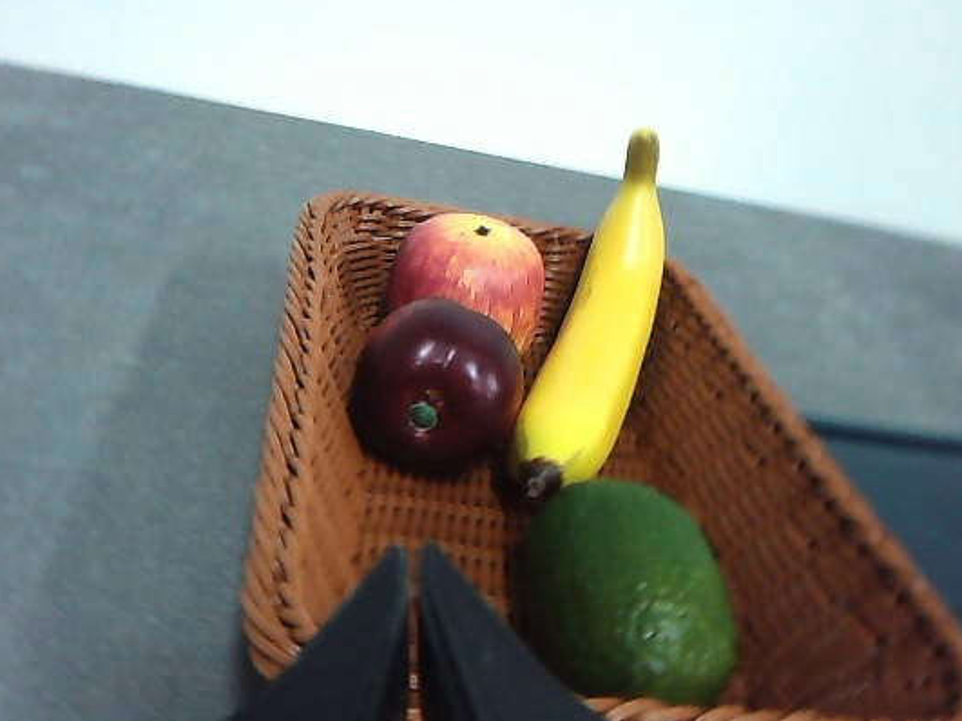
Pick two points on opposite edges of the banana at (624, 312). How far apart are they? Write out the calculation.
Actual span ≈ 3.8 cm
Edge pixels: (574, 292), (653, 324)
Span in the image = √((653 − 574)² + (324 − 292)²) = 85 px
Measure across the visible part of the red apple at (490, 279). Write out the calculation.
Actual span ≈ 6.5 cm
Edge pixels: (399, 249), (542, 296)
Span in the image = √((542 − 399)² + (296 − 249)²) = 151 px
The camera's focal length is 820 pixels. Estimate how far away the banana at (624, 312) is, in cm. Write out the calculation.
Depth = focal length × actual span ÷ span in the image = 820 × 3.8 ÷ 85 = 36.7 cm
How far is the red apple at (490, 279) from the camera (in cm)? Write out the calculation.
Depth = focal length × actual span ÷ span in the image = 820 × 6.5 ÷ 151 = 35.3 cm
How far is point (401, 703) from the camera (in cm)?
10.8
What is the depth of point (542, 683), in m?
0.083
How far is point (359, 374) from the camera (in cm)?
30.6
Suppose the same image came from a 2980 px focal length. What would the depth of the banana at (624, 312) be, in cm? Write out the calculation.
Depth = focal length × actual span ÷ span in the image = 2980 × 3.8 ÷ 85 = 133.2 cm
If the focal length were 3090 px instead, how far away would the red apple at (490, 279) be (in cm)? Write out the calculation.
Depth = focal length × actual span ÷ span in the image = 3090 × 6.5 ÷ 151 = 133.0 cm
